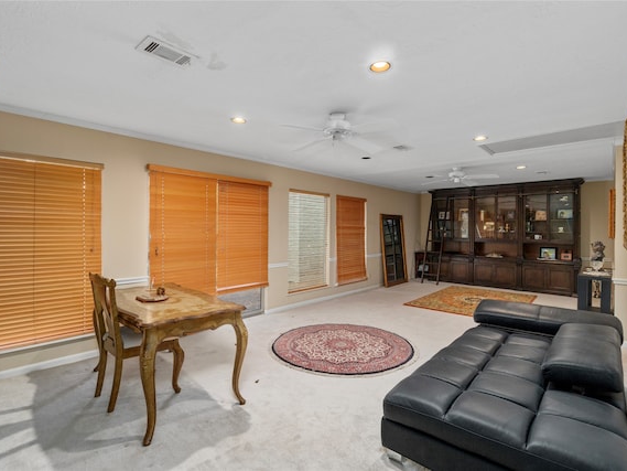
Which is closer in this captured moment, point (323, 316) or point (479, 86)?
point (479, 86)

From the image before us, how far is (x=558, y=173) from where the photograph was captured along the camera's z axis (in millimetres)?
6123

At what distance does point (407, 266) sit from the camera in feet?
27.5

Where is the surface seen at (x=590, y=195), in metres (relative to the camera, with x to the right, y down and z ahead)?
(5.53, -0.80, 6.83)

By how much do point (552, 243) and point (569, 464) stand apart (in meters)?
7.12

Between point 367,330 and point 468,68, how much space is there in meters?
3.10

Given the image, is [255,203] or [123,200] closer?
[123,200]

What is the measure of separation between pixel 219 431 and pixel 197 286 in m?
2.31

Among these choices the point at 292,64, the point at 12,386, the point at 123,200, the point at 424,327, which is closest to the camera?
the point at 292,64

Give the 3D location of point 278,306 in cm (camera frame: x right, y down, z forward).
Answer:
(-56, 111, 524)

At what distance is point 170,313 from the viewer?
224 cm

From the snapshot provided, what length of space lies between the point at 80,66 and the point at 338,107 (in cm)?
188

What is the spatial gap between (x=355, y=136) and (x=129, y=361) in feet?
10.6

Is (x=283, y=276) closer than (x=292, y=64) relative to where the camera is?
No

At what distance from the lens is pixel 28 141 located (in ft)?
9.70

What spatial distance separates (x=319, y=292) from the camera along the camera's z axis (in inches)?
236

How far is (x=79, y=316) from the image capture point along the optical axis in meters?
3.25

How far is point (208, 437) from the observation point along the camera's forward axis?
81.6 inches

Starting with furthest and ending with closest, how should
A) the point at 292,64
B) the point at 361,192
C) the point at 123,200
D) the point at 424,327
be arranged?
the point at 361,192
the point at 424,327
the point at 123,200
the point at 292,64

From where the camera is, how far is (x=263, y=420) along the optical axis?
2269mm

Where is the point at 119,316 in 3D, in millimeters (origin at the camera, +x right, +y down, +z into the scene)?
(-1402, 581, 2373)

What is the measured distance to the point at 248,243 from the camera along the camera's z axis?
15.6 ft

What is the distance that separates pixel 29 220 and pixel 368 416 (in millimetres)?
3317
